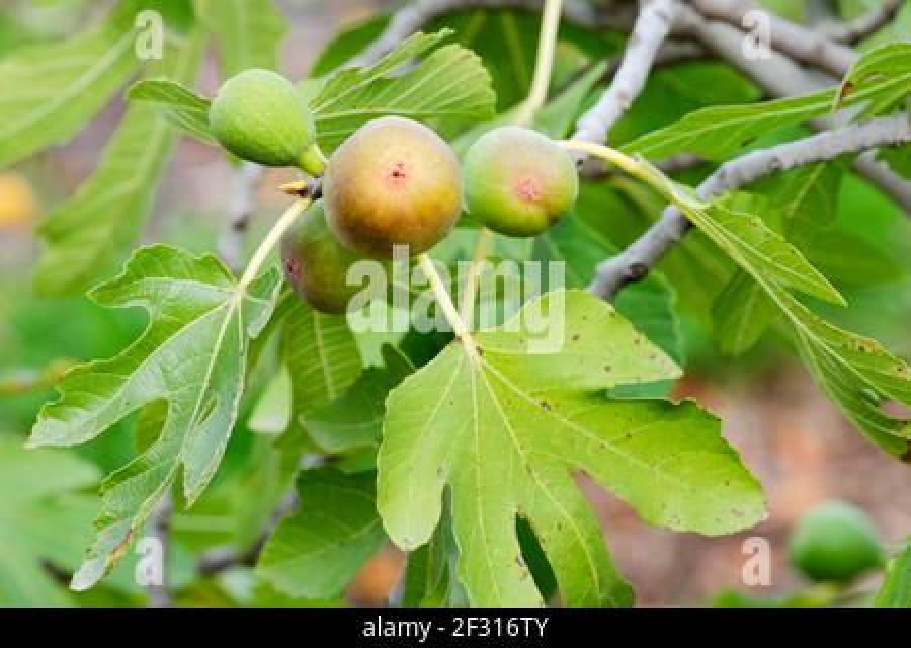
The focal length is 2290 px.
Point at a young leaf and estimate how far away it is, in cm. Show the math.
Pixel: (539, 452)
Endpoints: (381, 456), (733, 452)
Apparent size = sqrt((733 - 381)^2 + (456 - 452)^2) = 352 px
Real size ≈ 10.3 cm
Distance = focal length * real size / apparent size = 2290 * 10.3 / 352 = 67.0 cm
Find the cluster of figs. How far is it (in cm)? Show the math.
Pixel: (387, 183)
Endpoints: (213, 134), (569, 207)
Apparent size = sqrt((569 - 213)^2 + (207 - 134)^2) = 363 px
Real size ≈ 10.3 cm
Distance = focal length * real size / apparent size = 2290 * 10.3 / 363 = 65.0 cm
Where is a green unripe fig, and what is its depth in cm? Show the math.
Pixel: (391, 189)
Endpoints: (333, 229), (450, 148)
Apparent size = sqrt((450 - 333)^2 + (229 - 148)^2) = 142 px
Real size ≈ 3.9 cm
Distance = focal length * real size / apparent size = 2290 * 3.9 / 142 = 62.9 cm
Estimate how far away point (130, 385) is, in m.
0.674
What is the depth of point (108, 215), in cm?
98.5
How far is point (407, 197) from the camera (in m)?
0.620
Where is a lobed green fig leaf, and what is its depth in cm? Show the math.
Pixel: (169, 375)
Endpoints: (79, 586), (213, 258)
Apparent size = sqrt((213 - 79)^2 + (586 - 258)^2) = 354 px
Real size ≈ 10.4 cm
Distance = focal length * real size / apparent size = 2290 * 10.4 / 354 = 67.3 cm
